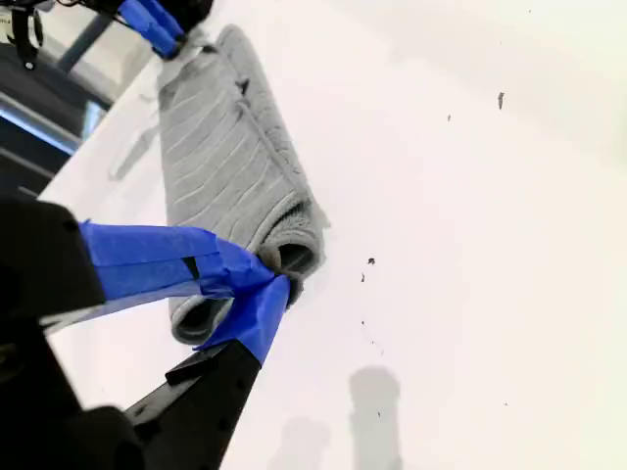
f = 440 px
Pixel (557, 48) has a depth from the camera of 0.18 meters.
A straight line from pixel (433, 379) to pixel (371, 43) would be 0.19 meters long.
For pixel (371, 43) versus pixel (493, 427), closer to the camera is pixel (493, 427).
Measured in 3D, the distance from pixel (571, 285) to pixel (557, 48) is 0.10 meters.
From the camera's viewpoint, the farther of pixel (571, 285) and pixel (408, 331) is pixel (408, 331).
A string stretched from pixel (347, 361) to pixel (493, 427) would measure 0.06 meters.
